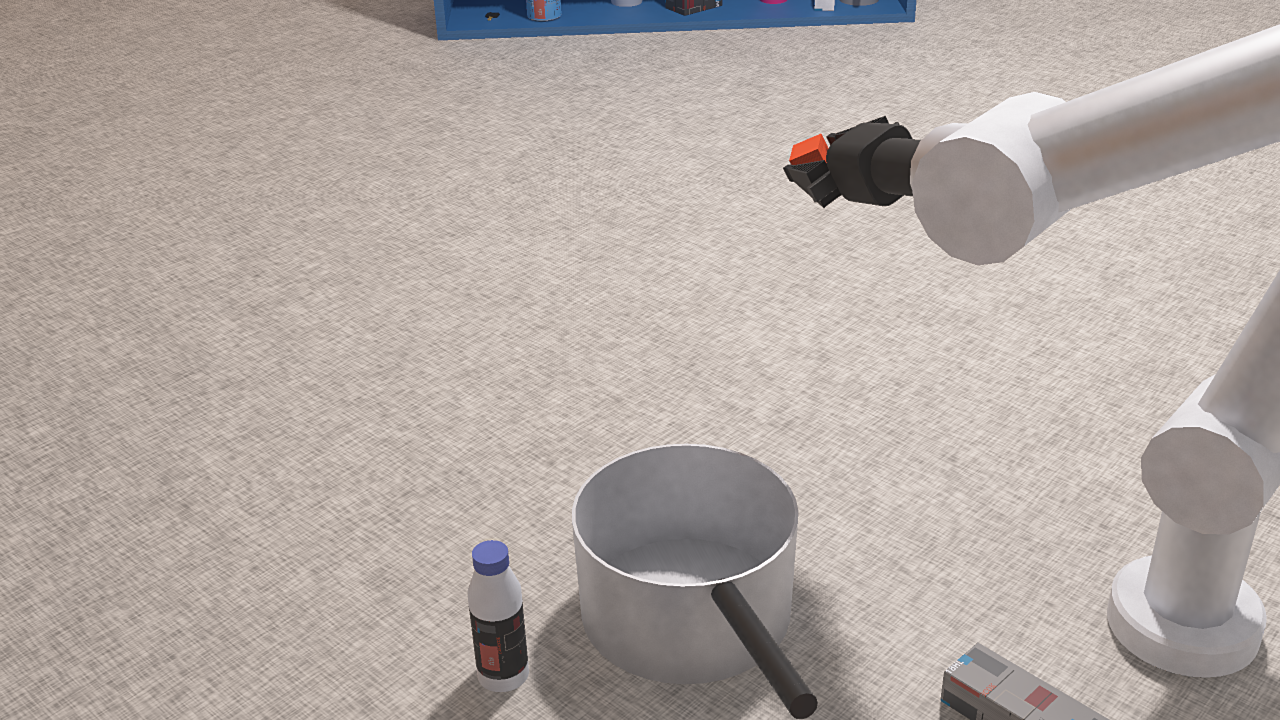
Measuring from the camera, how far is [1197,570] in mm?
1158

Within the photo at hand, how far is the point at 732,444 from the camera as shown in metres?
1.494

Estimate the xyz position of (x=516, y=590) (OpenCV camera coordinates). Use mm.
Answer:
(-103, 193, 1153)

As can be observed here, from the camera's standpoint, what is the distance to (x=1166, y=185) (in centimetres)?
200.8

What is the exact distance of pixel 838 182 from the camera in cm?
120.1

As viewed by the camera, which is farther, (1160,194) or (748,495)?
(1160,194)

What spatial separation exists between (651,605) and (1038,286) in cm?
84.9

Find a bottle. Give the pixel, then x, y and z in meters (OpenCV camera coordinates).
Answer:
[497,619], at (-0.119, 0.216, 1.149)

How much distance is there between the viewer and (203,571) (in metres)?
1.339

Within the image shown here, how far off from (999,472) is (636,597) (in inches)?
18.96

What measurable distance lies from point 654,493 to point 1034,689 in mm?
391

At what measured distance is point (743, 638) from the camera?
107.2cm

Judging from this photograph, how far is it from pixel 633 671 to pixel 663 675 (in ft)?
0.094

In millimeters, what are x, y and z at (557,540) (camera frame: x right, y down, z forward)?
(-82, 179, 1365)

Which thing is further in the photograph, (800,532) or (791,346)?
(791,346)

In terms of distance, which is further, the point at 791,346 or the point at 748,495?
the point at 791,346

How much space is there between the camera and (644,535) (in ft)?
4.406

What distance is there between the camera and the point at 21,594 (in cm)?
131.8
